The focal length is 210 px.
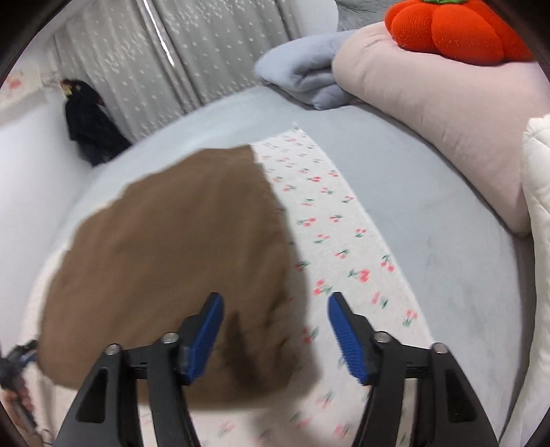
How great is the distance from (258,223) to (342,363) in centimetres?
14.7

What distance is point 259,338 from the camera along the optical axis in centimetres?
14.4

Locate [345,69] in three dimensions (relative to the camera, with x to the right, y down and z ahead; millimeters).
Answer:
(160, -405, 353)

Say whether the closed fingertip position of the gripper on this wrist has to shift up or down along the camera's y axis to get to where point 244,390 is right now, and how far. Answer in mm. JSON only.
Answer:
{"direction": "down", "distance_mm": 71}

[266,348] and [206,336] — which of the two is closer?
[206,336]

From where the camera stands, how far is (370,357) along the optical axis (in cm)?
6.8

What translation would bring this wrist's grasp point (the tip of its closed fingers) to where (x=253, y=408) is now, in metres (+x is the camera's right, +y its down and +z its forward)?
(-0.021, 0.097, 0.002)

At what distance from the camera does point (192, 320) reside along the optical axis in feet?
0.295

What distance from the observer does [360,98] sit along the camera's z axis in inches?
15.09

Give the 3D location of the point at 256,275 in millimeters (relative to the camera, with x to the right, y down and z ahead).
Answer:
(-17, 27, 171)

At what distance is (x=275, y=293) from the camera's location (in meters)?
0.163

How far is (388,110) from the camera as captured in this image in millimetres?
318

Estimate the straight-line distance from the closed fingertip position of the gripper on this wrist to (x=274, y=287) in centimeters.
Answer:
3.6

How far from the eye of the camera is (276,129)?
0.472 meters

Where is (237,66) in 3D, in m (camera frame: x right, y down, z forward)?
(-0.367, -1.596, 1.398)

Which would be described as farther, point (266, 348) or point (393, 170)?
point (393, 170)

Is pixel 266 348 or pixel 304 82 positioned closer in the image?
pixel 266 348

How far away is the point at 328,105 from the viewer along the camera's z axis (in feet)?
1.478

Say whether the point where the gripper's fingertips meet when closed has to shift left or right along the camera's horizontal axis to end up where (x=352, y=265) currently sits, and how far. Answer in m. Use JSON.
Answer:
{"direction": "right", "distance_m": 0.075}

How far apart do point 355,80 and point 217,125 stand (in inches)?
19.44

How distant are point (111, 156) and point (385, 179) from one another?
8.077 ft

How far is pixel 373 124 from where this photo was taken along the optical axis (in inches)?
14.55

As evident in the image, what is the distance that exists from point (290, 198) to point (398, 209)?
14.8 cm

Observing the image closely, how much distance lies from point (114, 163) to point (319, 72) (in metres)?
1.319

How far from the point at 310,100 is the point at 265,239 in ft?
1.559

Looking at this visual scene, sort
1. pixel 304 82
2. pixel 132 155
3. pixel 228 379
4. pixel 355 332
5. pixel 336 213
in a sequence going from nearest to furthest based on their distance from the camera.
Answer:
pixel 355 332 → pixel 228 379 → pixel 336 213 → pixel 304 82 → pixel 132 155

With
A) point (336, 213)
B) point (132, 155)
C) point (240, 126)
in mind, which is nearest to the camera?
point (336, 213)
